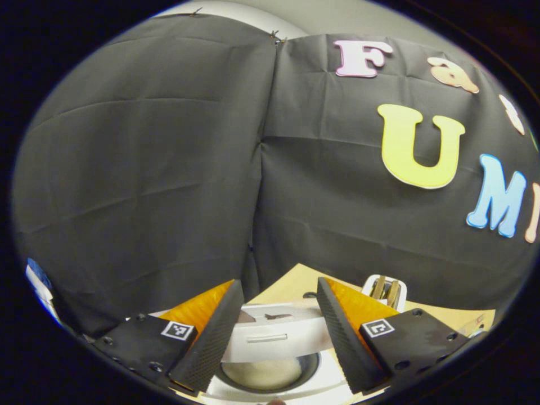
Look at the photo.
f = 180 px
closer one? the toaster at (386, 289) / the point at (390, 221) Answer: The toaster at (386, 289)
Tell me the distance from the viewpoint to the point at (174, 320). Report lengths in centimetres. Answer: 7.3 cm
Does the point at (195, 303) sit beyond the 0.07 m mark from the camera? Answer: Yep
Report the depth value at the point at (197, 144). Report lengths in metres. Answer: 0.644 m
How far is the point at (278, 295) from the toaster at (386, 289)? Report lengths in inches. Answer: 15.8 in
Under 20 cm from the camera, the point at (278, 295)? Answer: Nope
